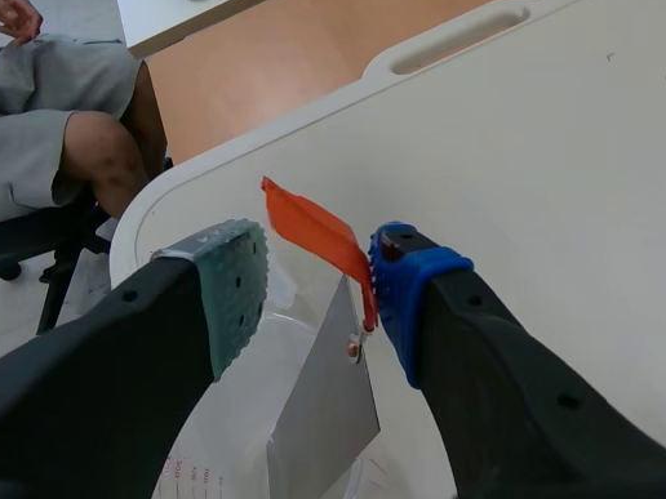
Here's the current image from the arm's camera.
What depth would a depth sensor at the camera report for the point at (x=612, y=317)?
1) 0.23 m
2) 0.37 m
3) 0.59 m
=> 1) 0.23 m
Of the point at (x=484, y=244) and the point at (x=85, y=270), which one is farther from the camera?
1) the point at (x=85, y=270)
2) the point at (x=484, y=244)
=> 1) the point at (x=85, y=270)
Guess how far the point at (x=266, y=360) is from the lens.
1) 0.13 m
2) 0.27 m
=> 2) 0.27 m
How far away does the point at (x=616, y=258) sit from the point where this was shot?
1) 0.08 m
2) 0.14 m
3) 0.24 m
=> 3) 0.24 m
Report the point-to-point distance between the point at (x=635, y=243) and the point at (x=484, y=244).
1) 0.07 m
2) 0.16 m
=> 1) 0.07 m
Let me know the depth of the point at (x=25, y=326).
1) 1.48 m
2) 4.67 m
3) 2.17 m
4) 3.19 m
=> 1) 1.48 m
